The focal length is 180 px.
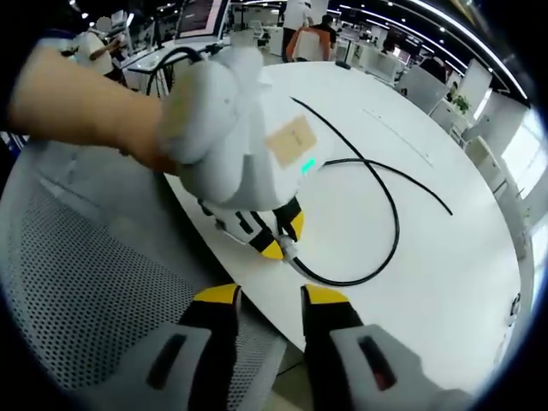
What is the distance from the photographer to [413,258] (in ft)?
0.789

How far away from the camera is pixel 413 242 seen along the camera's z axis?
0.256 metres

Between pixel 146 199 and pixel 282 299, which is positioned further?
pixel 146 199

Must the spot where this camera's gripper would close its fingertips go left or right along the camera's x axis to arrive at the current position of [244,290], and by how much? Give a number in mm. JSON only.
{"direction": "left", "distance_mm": 41}

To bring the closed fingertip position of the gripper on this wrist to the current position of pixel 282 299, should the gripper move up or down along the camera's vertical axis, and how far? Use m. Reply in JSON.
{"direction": "down", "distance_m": 0.050}

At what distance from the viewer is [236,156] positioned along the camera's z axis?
0.213ft

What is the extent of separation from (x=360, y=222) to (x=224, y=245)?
207 millimetres

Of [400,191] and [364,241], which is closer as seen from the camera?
[364,241]

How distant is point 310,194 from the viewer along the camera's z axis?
0.283 metres

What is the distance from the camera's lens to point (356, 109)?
0.469 meters

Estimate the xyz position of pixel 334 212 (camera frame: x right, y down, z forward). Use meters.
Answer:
(0.092, 0.007, 0.271)

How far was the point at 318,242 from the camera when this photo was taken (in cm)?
24.4

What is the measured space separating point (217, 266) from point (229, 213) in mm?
115

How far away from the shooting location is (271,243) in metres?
0.181

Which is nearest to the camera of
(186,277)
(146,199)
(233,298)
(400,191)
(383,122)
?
(233,298)

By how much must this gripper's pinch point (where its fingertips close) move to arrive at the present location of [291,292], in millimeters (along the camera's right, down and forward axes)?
(16, 43, 82)

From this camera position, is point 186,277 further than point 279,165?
Yes

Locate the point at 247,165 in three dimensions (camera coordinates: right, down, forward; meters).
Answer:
(-0.012, -0.019, 0.078)

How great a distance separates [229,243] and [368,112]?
22.25 inches

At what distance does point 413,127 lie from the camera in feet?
1.645

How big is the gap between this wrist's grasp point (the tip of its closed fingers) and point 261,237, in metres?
0.059

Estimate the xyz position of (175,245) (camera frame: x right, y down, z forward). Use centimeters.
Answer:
(-14.0, 5.2, 22.2)

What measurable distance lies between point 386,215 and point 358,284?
139mm

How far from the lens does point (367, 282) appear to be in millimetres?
219

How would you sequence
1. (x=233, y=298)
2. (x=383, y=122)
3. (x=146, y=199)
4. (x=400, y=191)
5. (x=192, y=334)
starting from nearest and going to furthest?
(x=192, y=334) → (x=233, y=298) → (x=146, y=199) → (x=400, y=191) → (x=383, y=122)

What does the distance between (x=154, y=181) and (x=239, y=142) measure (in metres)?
0.287

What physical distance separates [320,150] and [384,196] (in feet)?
0.910
